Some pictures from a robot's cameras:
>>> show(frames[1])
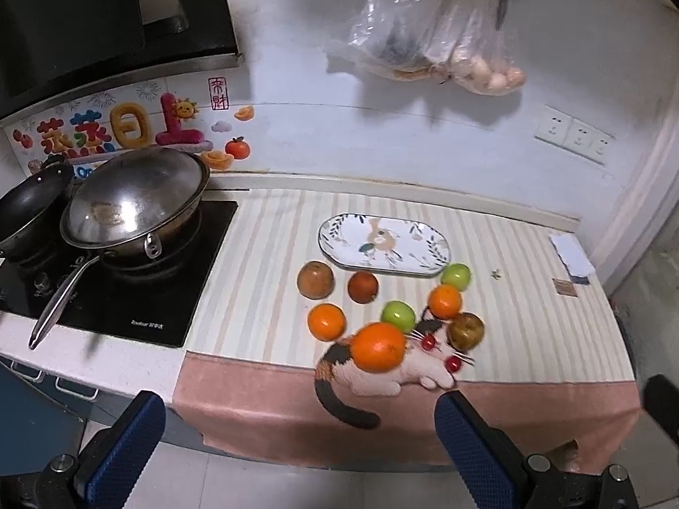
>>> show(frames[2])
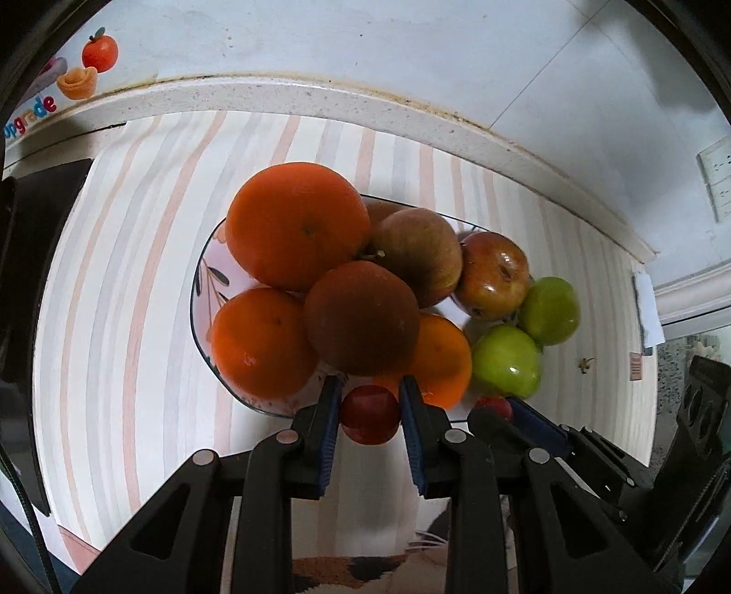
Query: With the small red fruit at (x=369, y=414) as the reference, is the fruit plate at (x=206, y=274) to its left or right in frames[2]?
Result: left
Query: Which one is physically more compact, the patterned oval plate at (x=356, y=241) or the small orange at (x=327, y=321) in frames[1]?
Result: the small orange
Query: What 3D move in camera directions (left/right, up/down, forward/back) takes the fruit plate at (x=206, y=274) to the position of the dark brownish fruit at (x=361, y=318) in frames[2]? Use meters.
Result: 0.100 m to the right; 0.026 m down; 0.044 m back
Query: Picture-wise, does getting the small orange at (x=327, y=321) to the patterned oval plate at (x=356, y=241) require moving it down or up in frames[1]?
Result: up
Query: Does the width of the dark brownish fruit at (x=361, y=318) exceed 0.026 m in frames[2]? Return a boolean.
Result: true
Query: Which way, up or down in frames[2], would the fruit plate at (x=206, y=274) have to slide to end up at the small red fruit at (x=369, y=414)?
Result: down
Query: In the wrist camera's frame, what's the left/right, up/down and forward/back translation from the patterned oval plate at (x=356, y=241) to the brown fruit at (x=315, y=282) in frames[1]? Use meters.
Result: 0.092 m to the left; 0.091 m down; 0.112 m back
